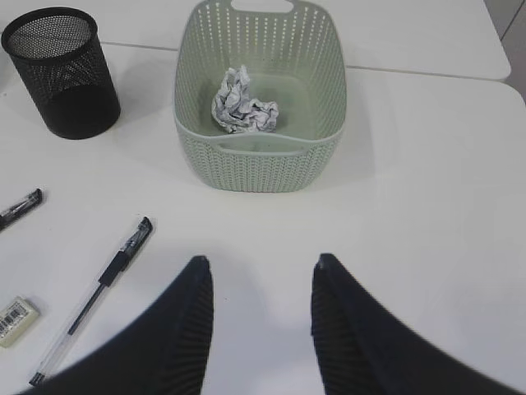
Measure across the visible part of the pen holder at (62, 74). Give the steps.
Physical span ~ 8.0 cm
Edges: (28, 92), (102, 51)
Span in the image = sqrt((102 - 28)**2 + (92 - 51)**2) = 85 px
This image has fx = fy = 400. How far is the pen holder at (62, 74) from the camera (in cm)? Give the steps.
Distance = focal length * physical span / span in the image = 400 * 8.0 / 85 = 37.6 cm
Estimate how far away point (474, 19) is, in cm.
59.5
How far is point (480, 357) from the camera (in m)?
0.32
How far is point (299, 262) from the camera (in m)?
0.36
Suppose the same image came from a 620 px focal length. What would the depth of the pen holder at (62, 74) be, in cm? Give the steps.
Distance = focal length * physical span / span in the image = 620 * 8.0 / 85 = 58.4 cm
